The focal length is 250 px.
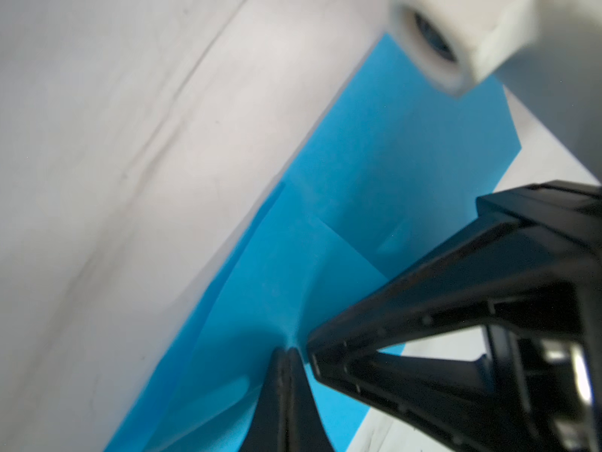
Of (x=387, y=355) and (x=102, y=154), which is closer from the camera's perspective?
(x=102, y=154)

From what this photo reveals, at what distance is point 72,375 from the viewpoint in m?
0.069

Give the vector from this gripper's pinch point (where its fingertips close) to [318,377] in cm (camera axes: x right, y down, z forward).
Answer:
(1.3, 0.4, 0.2)

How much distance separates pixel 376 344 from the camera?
3.27 inches

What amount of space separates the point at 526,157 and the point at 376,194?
113mm

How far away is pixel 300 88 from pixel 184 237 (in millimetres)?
62

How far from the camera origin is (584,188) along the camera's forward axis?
9.0 centimetres

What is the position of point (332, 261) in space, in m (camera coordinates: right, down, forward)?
(0.012, 0.013, 0.103)

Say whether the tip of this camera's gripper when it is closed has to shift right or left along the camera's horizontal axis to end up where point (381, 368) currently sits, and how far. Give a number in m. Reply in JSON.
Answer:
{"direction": "right", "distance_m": 0.035}

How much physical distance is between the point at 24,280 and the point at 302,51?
4.12 inches

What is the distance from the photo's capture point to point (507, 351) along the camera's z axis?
0.233 feet

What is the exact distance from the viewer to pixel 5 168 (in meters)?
0.058

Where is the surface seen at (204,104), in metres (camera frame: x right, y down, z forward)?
(-0.030, -0.035, 0.076)

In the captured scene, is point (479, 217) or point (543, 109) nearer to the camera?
point (543, 109)

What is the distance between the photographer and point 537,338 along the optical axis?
59mm

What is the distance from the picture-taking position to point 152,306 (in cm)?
7.7

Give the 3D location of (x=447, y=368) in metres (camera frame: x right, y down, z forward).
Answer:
(0.053, 0.048, 0.097)

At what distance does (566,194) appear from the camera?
88 mm

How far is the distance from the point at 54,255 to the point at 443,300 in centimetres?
10.5

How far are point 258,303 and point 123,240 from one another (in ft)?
0.154

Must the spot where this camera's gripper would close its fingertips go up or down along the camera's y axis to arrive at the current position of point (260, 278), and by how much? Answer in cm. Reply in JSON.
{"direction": "up", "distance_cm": 3.1}

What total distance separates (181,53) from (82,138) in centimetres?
3.5

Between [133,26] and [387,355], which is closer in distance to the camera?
[133,26]

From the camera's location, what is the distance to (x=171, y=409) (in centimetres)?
8.2

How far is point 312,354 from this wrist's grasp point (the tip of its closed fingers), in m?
0.011
